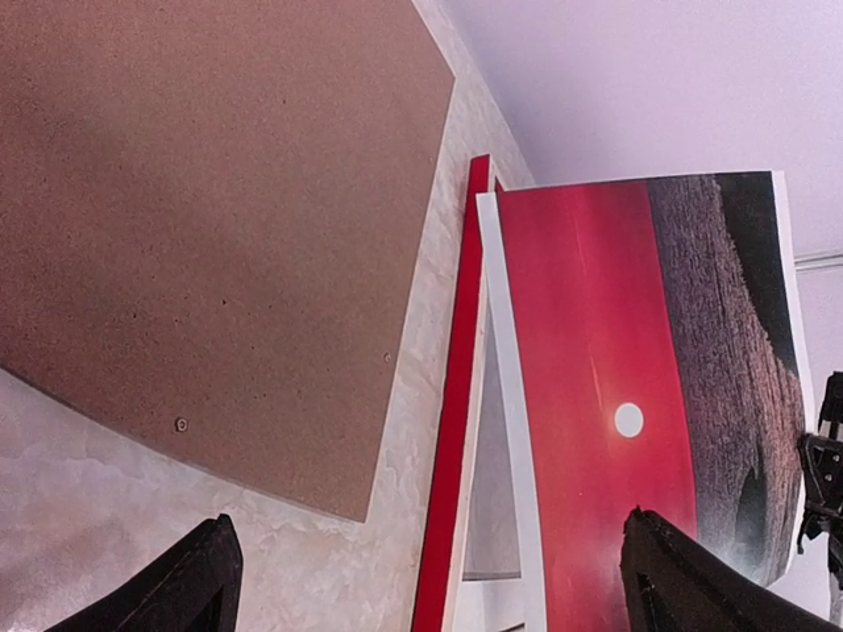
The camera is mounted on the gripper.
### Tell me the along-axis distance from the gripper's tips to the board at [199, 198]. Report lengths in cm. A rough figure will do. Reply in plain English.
Approx. 10 cm.

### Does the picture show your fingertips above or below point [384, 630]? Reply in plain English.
The fingertips appear above point [384, 630] in the picture.

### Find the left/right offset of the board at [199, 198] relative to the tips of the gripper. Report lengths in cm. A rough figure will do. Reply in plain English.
Estimate: 9 cm to the left.

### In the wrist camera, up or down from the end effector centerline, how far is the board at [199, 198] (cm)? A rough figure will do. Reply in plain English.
Shift 6 cm up to line up.

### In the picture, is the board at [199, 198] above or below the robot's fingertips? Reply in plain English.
In the picture, the board at [199, 198] is above the robot's fingertips.

